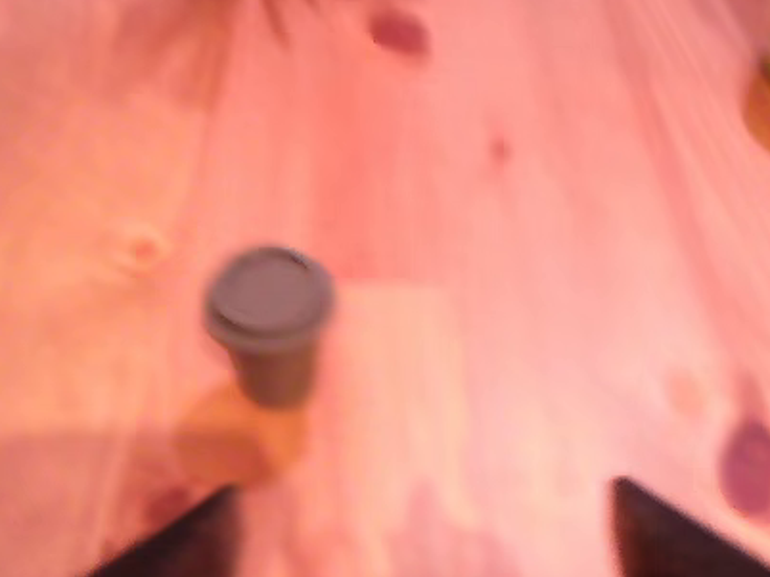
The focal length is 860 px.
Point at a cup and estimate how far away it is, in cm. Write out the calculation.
Location: (272, 298)
Opposite edges: (247, 394), (282, 248)
Size in the image = √((282 − 247)² + (394 − 248)²) = 150 px
True size ≈ 4.3 cm
Depth = focal length × true size / size in the image = 860 × 4.3 / 150 = 24.7 cm
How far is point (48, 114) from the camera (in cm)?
34.7
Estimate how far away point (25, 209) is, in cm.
31.0
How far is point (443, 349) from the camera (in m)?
0.269
